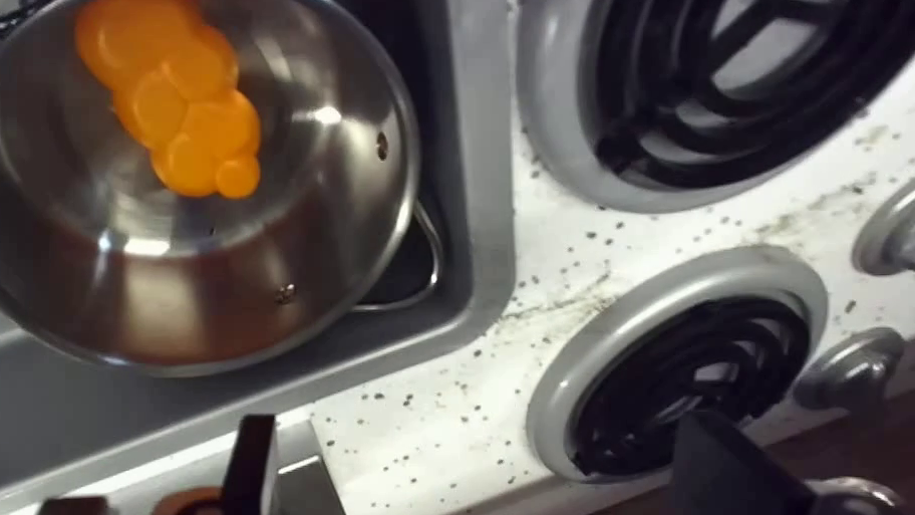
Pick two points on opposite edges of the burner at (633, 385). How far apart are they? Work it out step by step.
Actual size: about 13.3 cm
Edges: (531, 441), (822, 284)
Size in pixels = sqrt((822 - 531)^2 + (441 - 284)^2) = 331 px
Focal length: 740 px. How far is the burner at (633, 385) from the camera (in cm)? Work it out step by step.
Depth = focal length * actual size / size in pixels = 740 * 13.3 / 331 = 29.7 cm
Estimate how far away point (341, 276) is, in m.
0.241
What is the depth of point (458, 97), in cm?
19.8
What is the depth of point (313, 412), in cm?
27.8
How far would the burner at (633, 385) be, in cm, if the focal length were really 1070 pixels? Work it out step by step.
Depth = focal length * actual size / size in pixels = 1070 * 13.3 / 331 = 43.0 cm
